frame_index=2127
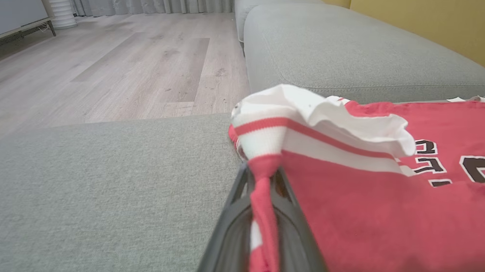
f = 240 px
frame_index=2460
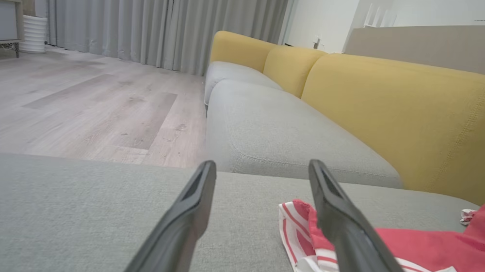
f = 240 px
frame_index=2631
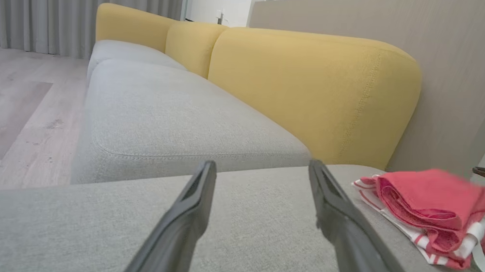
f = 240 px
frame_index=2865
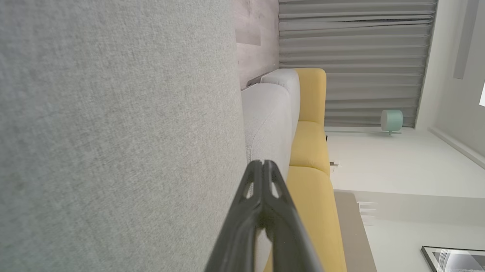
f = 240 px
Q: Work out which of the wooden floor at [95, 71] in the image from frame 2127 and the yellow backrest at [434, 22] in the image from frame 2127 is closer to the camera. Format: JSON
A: {"estimate": "yellow backrest"}
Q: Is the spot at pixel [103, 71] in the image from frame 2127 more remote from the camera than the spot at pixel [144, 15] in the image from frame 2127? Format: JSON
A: {"estimate": false}
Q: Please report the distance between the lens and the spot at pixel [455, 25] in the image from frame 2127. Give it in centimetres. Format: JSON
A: {"estimate_cm": 66.0}
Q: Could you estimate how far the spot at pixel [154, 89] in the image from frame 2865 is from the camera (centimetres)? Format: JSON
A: {"estimate_cm": 16.1}
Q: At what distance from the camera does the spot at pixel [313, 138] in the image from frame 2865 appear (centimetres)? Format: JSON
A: {"estimate_cm": 225.4}
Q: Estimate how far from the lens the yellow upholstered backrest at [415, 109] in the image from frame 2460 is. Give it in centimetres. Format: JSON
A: {"estimate_cm": 72.9}
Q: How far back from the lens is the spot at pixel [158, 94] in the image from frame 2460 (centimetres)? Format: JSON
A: {"estimate_cm": 212.4}
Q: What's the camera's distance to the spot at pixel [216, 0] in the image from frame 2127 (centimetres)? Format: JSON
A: {"estimate_cm": 319.6}
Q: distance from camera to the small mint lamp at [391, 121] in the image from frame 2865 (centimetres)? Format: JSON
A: {"estimate_cm": 297.4}
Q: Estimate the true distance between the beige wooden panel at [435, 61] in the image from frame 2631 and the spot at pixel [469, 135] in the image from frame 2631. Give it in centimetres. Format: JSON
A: {"estimate_cm": 26.1}
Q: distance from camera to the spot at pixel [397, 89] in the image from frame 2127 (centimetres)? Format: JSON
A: {"estimate_cm": 46.4}
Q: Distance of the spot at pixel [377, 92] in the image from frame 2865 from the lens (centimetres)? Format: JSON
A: {"estimate_cm": 337.7}
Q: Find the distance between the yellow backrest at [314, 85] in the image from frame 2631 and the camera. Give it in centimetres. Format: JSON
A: {"estimate_cm": 74.7}
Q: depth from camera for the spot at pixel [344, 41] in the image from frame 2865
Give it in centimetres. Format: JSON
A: {"estimate_cm": 328.7}
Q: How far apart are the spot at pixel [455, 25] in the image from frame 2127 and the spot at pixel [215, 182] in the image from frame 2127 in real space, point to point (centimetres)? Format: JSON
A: {"estimate_cm": 89.3}
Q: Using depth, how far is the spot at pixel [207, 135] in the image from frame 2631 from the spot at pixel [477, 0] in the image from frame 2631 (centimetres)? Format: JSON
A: {"estimate_cm": 87.0}
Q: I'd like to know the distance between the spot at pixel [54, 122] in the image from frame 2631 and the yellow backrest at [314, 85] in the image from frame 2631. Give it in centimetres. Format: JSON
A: {"estimate_cm": 125.6}
